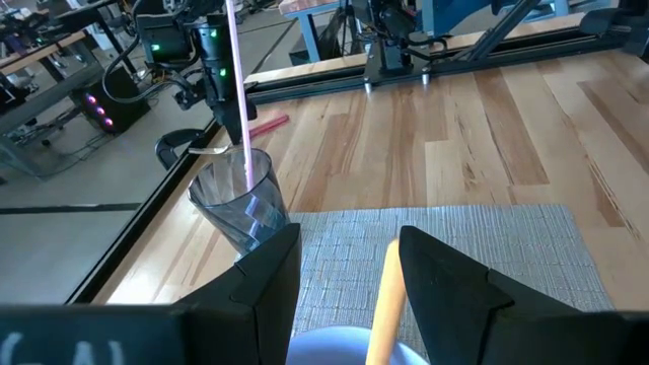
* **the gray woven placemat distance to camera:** 33.2 centimeters
